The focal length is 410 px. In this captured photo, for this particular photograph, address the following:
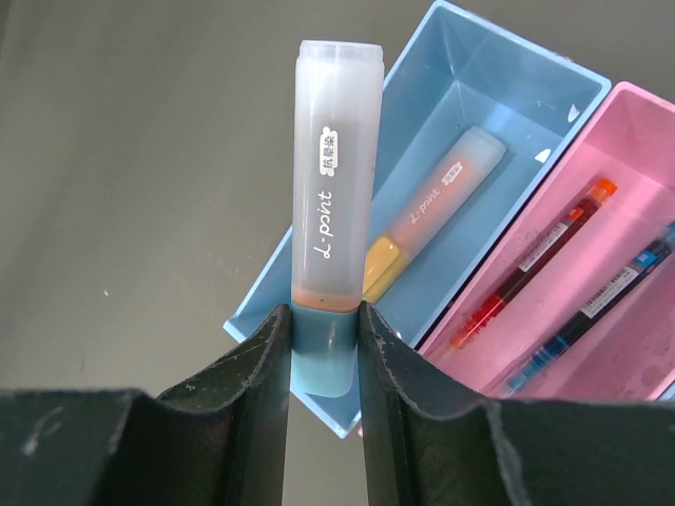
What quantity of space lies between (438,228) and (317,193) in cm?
11.9

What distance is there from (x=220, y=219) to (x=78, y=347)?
162 millimetres

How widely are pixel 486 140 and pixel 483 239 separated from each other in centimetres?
5.1

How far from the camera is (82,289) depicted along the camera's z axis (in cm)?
31.4

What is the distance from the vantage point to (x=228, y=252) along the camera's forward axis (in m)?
0.274

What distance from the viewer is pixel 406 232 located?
0.219m

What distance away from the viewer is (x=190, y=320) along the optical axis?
11.21 inches

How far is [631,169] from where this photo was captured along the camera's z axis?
0.652 ft

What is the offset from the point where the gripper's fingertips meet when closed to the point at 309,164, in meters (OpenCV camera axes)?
(-0.004, -0.045, -0.035)

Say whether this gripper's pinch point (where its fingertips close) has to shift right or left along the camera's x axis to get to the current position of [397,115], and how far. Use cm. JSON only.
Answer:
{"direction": "right", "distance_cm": 3.2}

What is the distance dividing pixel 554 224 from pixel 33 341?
389 millimetres

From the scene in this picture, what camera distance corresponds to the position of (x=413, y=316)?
0.234 meters

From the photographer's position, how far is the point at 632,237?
0.200 m

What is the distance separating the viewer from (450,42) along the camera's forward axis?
0.184 meters

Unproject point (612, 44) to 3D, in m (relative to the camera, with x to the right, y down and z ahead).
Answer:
(0.136, -0.105, 0.203)

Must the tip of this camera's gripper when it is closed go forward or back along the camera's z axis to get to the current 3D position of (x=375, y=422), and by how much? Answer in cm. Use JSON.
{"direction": "back", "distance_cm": 6.1}

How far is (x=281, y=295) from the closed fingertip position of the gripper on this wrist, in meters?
0.067

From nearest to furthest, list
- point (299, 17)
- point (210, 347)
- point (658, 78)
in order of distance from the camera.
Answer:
point (658, 78), point (299, 17), point (210, 347)

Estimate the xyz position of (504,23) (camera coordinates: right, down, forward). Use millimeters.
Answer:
(89, -124, 217)

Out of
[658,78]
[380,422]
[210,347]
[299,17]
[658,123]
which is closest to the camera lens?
[380,422]

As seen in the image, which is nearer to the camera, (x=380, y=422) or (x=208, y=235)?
(x=380, y=422)

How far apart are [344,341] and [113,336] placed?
245 mm

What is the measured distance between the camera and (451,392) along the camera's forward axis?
7.4cm

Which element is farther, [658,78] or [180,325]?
[180,325]

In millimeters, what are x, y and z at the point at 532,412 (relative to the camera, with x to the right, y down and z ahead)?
(16, 13, 33)

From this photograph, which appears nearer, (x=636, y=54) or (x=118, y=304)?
(x=636, y=54)

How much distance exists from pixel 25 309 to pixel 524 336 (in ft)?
1.221
